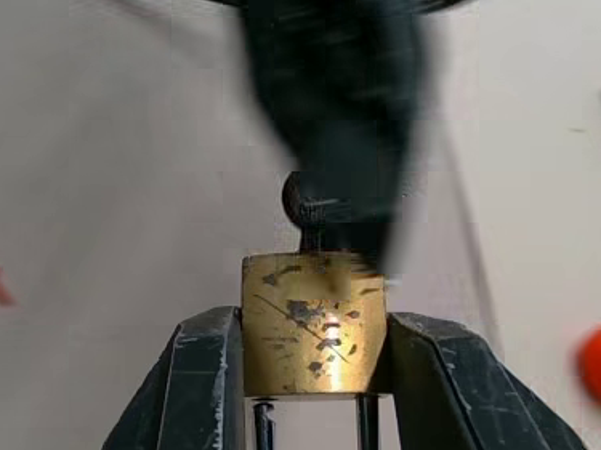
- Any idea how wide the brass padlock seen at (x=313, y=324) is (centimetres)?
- Around 2.3cm
